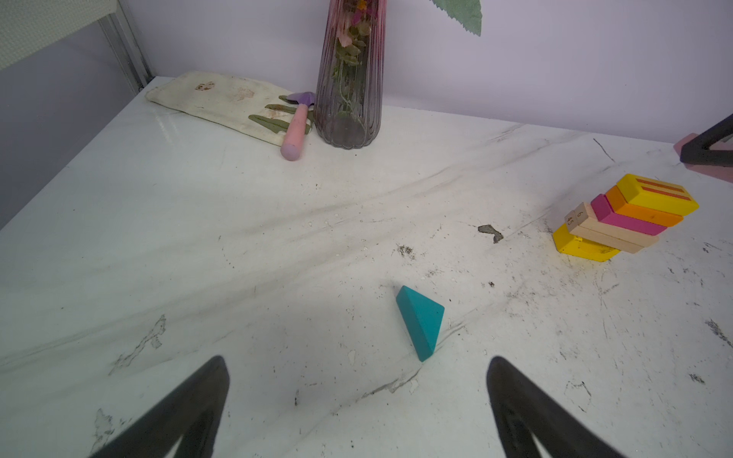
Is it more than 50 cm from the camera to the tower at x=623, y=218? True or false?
False
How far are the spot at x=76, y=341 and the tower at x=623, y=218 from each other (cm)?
51.5
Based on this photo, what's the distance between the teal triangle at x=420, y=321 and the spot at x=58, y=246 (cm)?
34.9
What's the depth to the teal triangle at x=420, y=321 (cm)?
21.9
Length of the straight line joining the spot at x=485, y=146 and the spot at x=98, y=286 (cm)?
53.3
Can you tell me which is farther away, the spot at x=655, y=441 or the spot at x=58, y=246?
spot at x=58, y=246
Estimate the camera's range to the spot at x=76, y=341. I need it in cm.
20.5
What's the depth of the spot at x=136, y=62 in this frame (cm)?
44.1
